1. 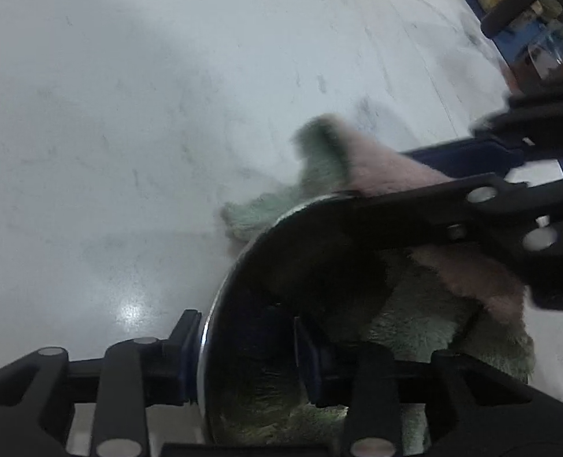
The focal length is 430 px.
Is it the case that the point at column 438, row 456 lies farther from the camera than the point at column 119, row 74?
No.
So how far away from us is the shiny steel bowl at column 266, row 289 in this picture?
146mm.
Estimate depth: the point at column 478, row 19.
428mm.
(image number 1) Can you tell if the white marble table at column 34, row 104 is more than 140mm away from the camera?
Yes.
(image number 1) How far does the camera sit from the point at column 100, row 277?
163mm.
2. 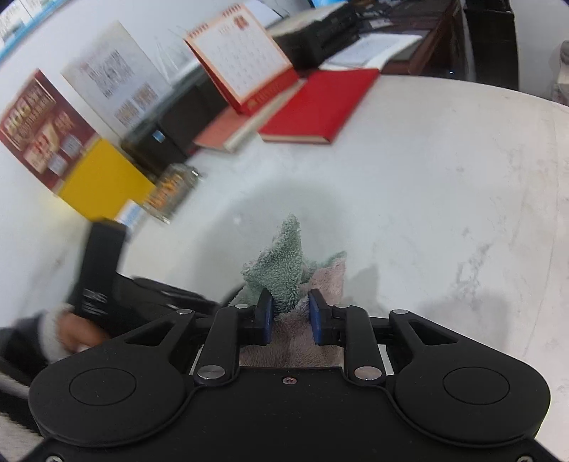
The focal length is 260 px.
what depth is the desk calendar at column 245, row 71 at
501mm.
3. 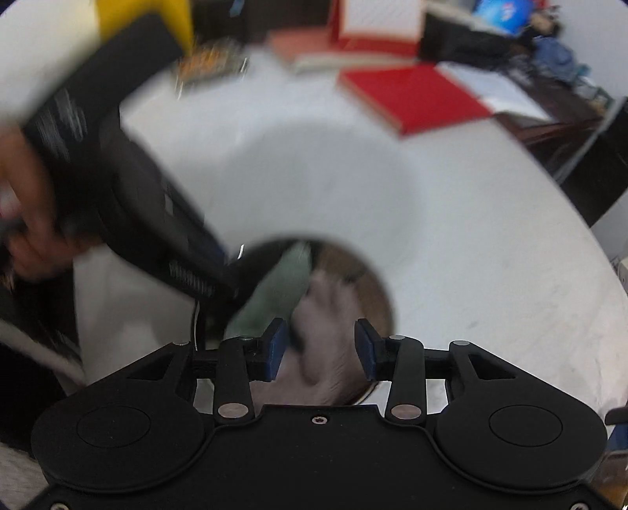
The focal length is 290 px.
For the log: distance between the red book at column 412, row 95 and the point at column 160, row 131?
409mm.
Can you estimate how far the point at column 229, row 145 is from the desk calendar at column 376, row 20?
376mm.
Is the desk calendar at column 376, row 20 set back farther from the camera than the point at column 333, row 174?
Yes.
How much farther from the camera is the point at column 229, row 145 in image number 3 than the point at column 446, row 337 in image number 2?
285mm.
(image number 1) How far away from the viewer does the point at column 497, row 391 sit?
78mm.
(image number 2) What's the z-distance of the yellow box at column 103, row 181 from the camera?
548mm.
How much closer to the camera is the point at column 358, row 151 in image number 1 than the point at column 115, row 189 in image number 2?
438mm.
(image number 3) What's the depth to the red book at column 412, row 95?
419mm.
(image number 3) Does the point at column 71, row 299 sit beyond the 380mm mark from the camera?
No.
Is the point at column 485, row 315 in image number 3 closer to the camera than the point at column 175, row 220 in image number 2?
Yes.
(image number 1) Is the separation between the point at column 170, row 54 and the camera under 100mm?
No.
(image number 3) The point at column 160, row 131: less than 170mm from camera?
No.
